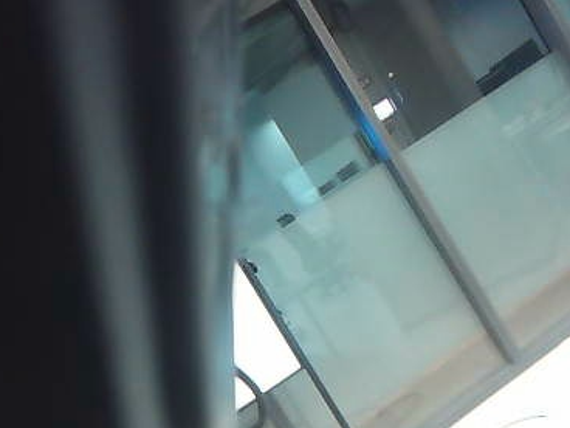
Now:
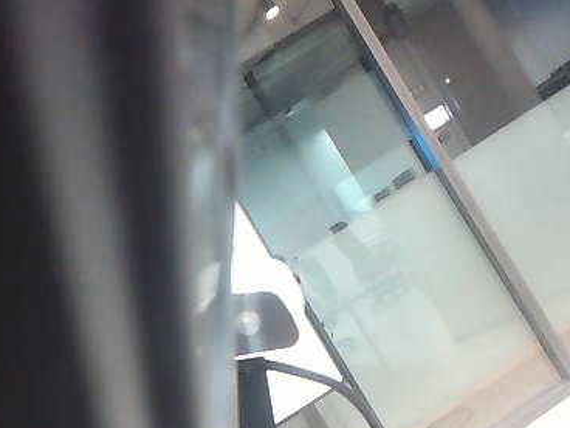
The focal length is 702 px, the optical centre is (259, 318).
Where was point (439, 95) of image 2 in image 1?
[383, 88]
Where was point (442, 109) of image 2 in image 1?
[387, 102]
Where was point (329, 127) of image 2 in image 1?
[277, 118]
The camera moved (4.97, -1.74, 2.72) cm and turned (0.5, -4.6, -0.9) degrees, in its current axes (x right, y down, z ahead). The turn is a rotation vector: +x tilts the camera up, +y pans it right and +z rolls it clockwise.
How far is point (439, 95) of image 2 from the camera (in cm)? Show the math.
In image 1: (383, 88)
Lens distortion: small
Without the rotation = (383, 88) rotated by (-0.5, 4.6, 0.9) degrees = (445, 93)
Disparity in x = 445 - 439 = 6 px, too small to triangulate
Depth by eye ≈ 356.8 cm
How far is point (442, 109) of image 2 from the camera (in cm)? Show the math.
In image 1: (387, 102)
Lens distortion: small
Without the rotation = (387, 102) rotated by (-0.5, 4.6, 0.9) degrees = (449, 107)
Disparity in x = 449 - 442 = 7 px, too small to triangulate
Depth by eye ≈ 357.0 cm
